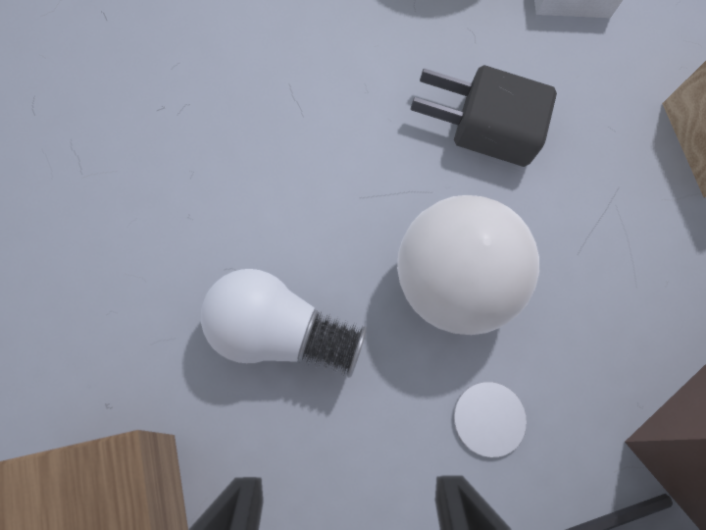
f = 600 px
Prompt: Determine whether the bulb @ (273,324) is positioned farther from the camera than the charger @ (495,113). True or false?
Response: False.

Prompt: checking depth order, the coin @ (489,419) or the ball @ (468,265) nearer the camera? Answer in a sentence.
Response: Pretty sure it's the ball.

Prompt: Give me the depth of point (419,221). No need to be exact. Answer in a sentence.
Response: I'd estimate 0.18 metres.

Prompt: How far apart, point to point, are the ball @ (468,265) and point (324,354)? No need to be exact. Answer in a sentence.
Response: It's about 0.05 metres.

